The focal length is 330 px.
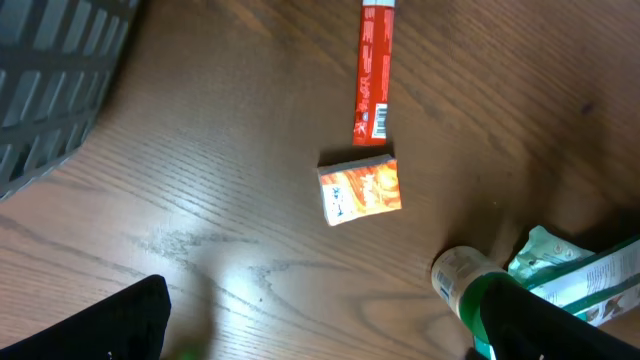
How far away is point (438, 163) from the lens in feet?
1.118

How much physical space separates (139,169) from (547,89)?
0.415 meters

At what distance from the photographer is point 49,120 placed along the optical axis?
0.181 metres

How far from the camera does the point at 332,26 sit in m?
0.287

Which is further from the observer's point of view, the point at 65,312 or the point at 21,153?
the point at 65,312

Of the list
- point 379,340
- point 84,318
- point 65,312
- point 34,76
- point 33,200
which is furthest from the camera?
point 379,340

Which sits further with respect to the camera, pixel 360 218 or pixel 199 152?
pixel 360 218

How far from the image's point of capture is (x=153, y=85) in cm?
27.4

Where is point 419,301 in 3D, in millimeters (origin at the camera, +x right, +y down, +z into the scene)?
(115, 143, 383)

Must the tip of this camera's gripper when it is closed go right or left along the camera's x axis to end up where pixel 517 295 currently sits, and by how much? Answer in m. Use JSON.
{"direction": "right", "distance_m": 0.049}

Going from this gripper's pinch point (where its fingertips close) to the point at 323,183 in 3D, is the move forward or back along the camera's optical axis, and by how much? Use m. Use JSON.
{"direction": "forward", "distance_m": 0.199}

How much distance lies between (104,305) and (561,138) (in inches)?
17.09

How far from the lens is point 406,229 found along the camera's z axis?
0.355 m

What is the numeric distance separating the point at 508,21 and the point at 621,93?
169 millimetres

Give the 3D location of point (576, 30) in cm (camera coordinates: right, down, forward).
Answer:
(26.1, -15.4, 33.0)

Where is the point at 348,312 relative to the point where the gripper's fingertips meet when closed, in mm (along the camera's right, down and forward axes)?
(31, 117, 275)

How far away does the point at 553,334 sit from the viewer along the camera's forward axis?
0.067 metres

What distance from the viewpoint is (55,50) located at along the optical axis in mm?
157

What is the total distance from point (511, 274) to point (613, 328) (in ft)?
0.737

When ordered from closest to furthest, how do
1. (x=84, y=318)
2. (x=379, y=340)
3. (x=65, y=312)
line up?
(x=84, y=318) < (x=65, y=312) < (x=379, y=340)

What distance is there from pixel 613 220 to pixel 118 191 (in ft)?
1.849

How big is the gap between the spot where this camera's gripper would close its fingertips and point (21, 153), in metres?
0.176

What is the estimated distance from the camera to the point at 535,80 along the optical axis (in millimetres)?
336

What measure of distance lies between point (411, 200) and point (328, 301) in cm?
14.4

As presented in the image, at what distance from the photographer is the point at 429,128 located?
0.329 m

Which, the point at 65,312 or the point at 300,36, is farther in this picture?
the point at 65,312

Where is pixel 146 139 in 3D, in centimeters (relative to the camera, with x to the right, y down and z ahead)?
(-15.5, -3.6, 28.4)
